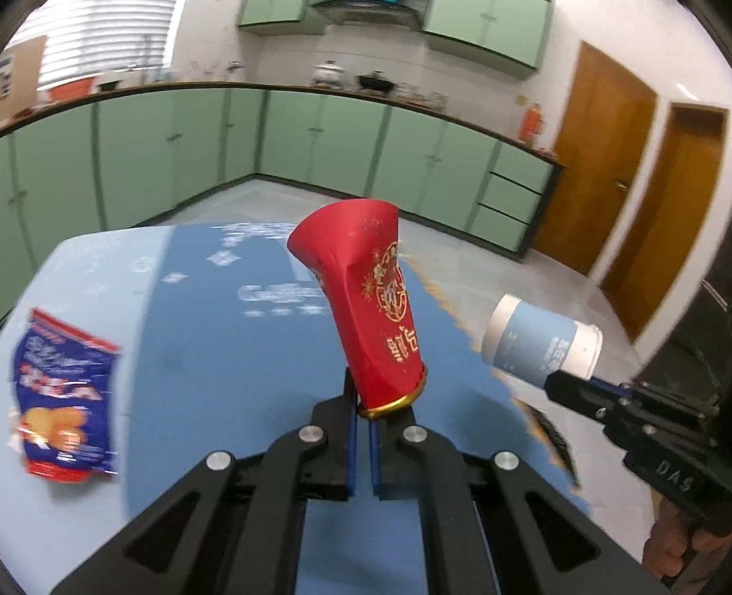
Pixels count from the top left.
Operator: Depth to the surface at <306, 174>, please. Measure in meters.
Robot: 2.02
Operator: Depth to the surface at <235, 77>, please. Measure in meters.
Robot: 1.80
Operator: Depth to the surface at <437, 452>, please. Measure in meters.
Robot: 0.07
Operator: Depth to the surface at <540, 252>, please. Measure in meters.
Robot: 2.27
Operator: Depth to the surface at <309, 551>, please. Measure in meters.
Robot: 0.12
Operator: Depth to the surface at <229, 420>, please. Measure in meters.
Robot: 0.17
